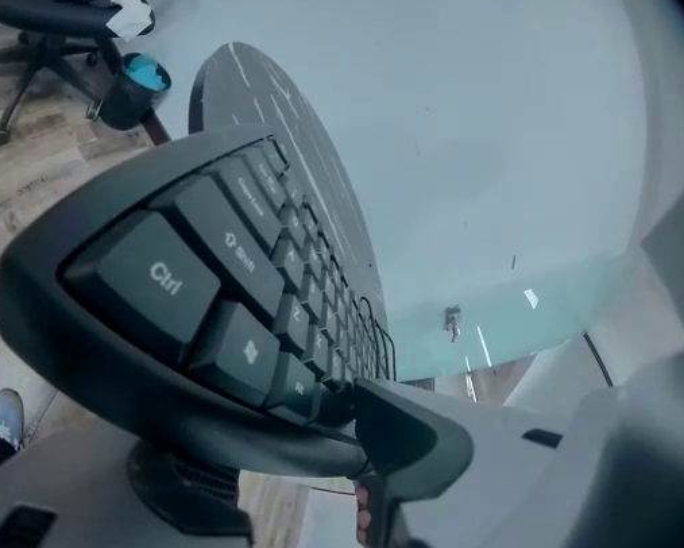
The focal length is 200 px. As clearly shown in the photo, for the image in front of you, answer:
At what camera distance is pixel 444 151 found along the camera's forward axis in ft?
2.243

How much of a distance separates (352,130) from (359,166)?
0.440ft

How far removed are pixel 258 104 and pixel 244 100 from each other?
0.029 meters

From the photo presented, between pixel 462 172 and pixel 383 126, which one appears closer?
pixel 383 126

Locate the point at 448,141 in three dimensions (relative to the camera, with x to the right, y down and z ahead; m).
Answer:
(0.405, -0.484, 0.659)

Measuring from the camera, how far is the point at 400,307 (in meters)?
1.143

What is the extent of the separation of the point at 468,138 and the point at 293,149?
76.5 cm

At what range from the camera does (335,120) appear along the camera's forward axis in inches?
24.92

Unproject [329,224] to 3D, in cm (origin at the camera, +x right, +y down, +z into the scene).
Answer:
(-1.6, -7.0, 28.6)

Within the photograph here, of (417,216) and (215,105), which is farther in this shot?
(417,216)

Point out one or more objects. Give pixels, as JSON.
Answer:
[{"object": "keyboard", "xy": [200, 294]}, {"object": "Ctrl key", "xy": [153, 274]}, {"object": "shoe", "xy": [3, 419]}]

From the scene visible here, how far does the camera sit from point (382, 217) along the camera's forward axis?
850mm

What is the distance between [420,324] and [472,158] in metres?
0.916

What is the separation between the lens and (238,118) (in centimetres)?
12.1

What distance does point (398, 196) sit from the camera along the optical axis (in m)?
0.794

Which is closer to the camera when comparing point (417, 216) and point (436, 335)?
point (417, 216)

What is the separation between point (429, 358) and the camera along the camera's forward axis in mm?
1430

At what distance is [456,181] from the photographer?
0.745 m
